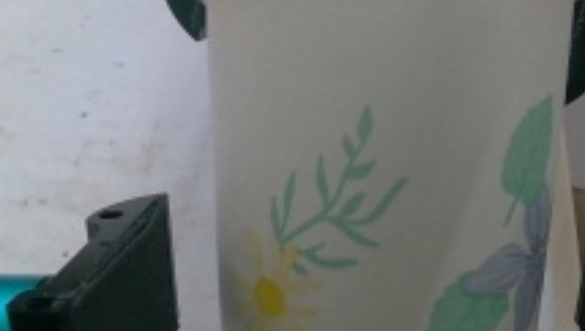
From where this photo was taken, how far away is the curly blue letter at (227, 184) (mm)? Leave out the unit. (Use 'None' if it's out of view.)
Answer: None
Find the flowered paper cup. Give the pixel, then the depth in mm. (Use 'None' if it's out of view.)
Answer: (389, 239), 69 millimeters
